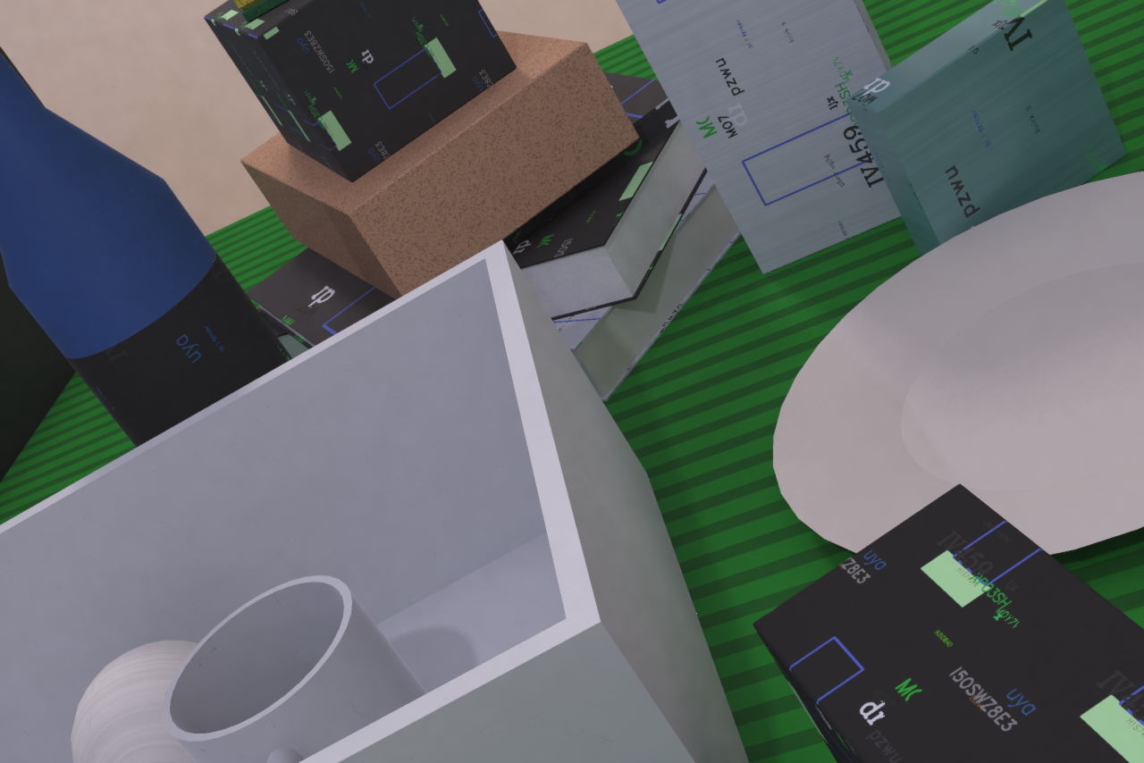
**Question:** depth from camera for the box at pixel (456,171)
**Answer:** About 74.0 centimetres.

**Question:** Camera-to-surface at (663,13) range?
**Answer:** About 70.5 centimetres.

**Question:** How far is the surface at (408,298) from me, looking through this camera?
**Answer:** About 62.7 centimetres.

